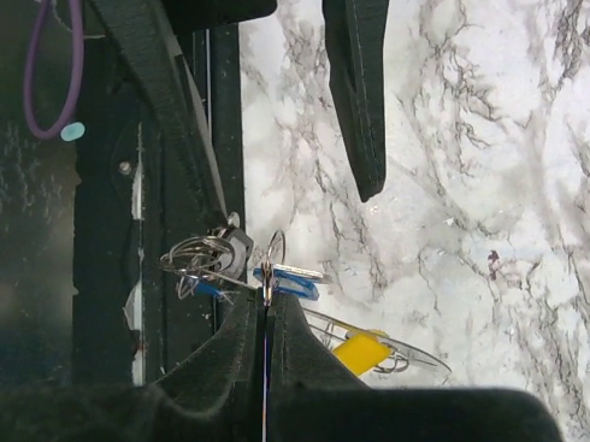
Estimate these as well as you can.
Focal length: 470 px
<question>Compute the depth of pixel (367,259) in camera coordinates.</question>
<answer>The distance from the camera to pixel (367,259) is 40.2 centimeters.</answer>
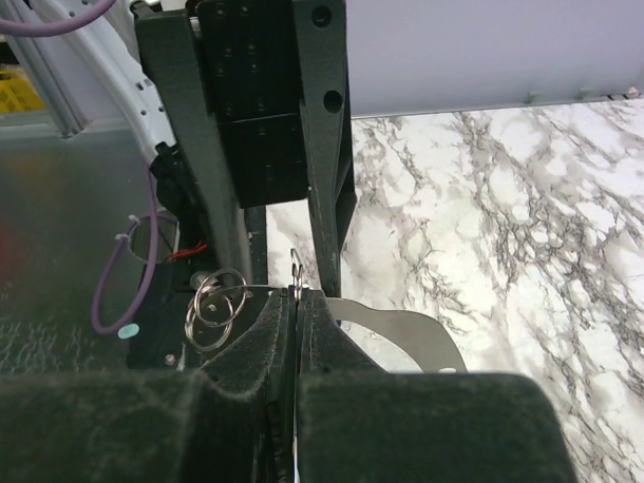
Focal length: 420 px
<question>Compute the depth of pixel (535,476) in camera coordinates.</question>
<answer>The distance from the camera to pixel (535,476) is 2.8 centimeters.</answer>
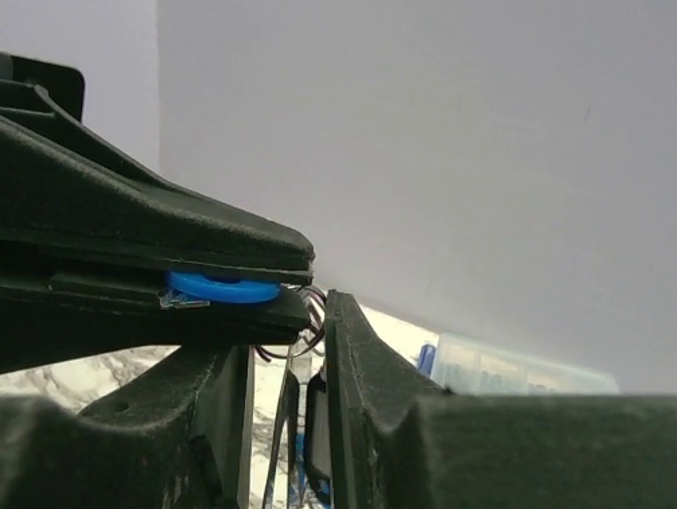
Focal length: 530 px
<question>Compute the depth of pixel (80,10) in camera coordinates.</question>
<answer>The distance from the camera to pixel (80,10) is 71.6 centimeters.</answer>
